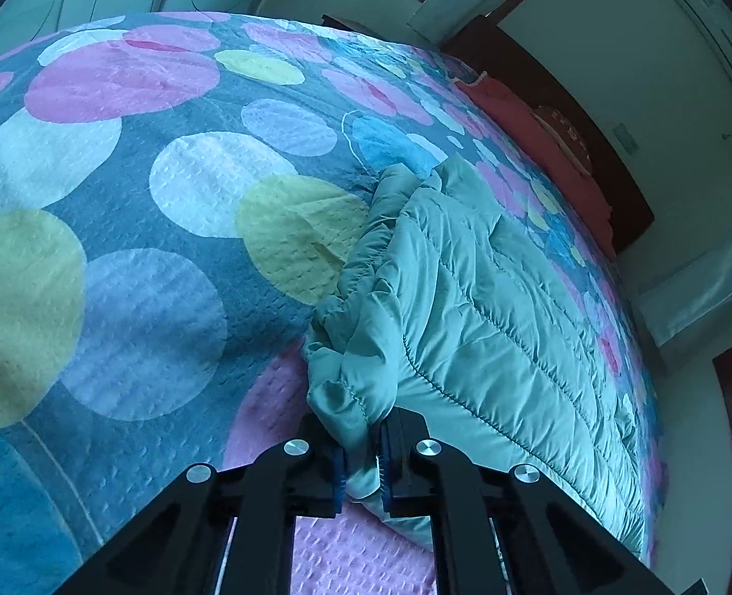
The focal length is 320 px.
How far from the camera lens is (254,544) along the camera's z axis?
41mm

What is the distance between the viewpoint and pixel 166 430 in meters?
0.093

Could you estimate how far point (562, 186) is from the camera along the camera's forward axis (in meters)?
1.029

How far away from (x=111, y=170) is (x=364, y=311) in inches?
6.10

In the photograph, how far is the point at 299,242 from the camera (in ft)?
0.557

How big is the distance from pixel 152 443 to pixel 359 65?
587 mm

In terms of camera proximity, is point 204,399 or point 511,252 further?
point 511,252

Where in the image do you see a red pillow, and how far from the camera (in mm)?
(543,138), 1016 mm

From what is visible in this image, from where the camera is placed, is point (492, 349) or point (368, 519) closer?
point (368, 519)

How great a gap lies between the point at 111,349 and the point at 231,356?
53 mm

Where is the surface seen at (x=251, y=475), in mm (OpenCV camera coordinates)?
(-26, 41, 60)

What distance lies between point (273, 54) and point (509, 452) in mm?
444

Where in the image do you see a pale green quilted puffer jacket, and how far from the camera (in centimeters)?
(477,317), 16.7 centimeters

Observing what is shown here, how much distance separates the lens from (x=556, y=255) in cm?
48.7

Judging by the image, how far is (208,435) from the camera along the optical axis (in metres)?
0.102

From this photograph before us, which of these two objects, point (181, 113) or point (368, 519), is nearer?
point (368, 519)

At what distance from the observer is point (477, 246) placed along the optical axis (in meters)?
0.202

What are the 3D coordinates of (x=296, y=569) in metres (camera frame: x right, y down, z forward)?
(-0.028, 0.111, 0.091)

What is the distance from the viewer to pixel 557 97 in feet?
3.767
